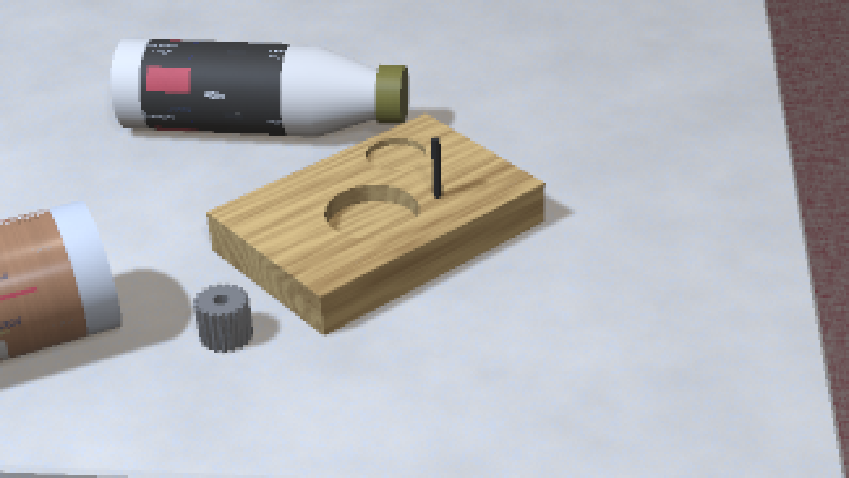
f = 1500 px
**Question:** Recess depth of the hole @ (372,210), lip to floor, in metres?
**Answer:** 0.01 m

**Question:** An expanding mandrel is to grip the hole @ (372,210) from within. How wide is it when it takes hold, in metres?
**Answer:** 0.04 m

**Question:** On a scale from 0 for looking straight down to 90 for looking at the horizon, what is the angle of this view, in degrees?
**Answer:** 55 degrees

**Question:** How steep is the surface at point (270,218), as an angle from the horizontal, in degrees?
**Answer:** 0 degrees

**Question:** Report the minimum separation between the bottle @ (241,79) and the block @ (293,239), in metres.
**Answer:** 0.01 m

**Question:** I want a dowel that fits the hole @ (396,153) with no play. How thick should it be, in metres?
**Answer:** 0.03 m

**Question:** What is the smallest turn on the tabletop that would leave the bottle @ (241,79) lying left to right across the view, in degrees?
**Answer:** 8 degrees

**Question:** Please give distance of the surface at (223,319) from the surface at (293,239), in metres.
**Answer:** 0.06 m

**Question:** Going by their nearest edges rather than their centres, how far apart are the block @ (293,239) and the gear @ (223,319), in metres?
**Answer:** 0.02 m

